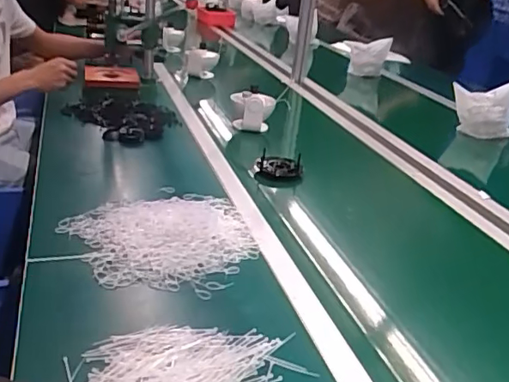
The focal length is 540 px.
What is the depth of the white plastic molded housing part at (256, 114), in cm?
143.4
